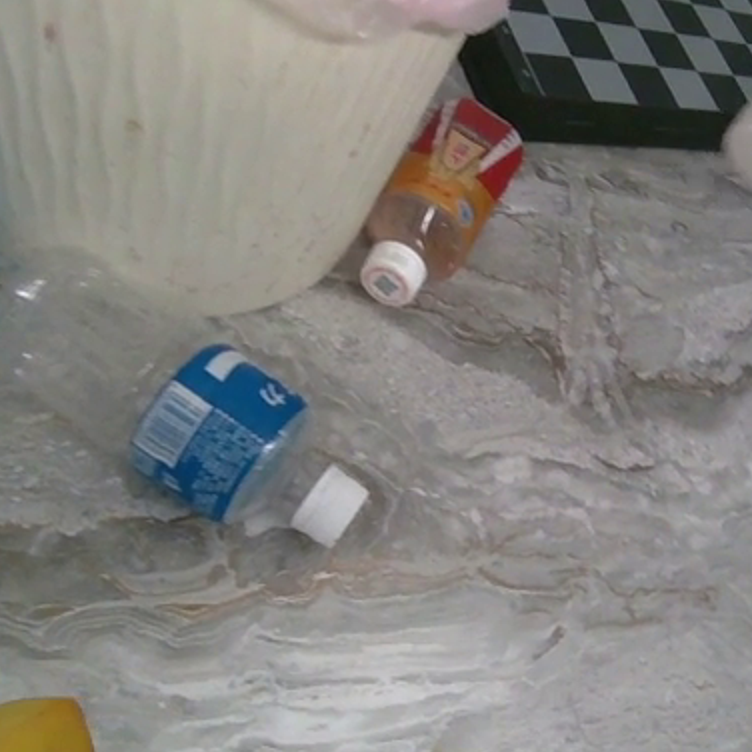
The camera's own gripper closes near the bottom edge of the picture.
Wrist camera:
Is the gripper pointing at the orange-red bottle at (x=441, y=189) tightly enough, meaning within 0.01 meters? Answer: No
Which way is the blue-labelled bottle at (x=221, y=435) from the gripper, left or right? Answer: Left
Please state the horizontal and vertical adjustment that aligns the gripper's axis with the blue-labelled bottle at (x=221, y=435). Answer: Left 0.098 meters; down 0.054 meters
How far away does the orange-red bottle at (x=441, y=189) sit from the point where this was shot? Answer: 0.407 meters
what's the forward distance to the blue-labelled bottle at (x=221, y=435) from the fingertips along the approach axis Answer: 0.203 meters
